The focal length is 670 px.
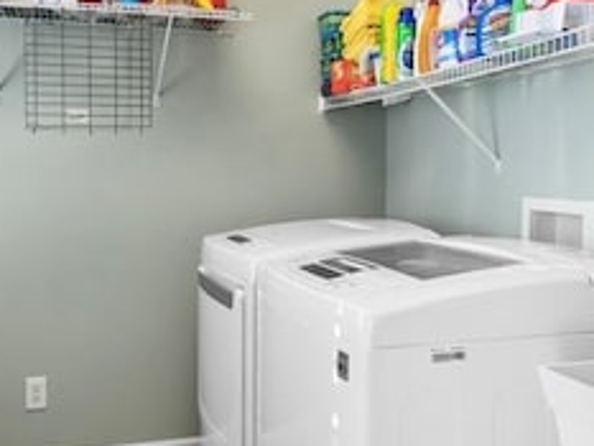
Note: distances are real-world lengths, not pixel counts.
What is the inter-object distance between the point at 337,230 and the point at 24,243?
1.09 metres

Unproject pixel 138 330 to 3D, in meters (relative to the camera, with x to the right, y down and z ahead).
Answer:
(-0.57, 0.37, 2.40)

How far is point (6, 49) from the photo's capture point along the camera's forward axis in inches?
85.4

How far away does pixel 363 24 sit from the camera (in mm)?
2115

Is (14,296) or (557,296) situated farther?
(14,296)

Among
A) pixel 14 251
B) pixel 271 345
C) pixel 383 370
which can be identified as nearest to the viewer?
pixel 383 370

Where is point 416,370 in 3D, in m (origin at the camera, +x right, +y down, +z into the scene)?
(0.19, 0.24, 1.15)

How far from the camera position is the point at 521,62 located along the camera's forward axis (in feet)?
4.75

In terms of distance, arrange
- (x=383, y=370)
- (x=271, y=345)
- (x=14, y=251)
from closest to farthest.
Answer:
(x=383, y=370), (x=271, y=345), (x=14, y=251)

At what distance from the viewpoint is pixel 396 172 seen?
2.54 meters

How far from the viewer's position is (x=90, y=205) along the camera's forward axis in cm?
231

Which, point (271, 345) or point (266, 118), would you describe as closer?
point (271, 345)

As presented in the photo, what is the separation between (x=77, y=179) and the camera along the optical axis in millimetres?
2294

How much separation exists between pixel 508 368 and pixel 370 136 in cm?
150

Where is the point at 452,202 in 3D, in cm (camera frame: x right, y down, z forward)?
(48, -7, 216)

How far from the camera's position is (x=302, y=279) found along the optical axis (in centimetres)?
140

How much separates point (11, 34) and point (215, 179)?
862mm

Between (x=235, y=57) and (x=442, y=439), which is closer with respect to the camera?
(x=442, y=439)

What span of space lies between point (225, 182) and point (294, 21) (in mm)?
652

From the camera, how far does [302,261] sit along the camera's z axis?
1576mm

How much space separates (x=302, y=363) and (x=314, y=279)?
0.17 metres

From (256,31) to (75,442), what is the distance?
1.59 m

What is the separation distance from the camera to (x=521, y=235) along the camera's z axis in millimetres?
1840
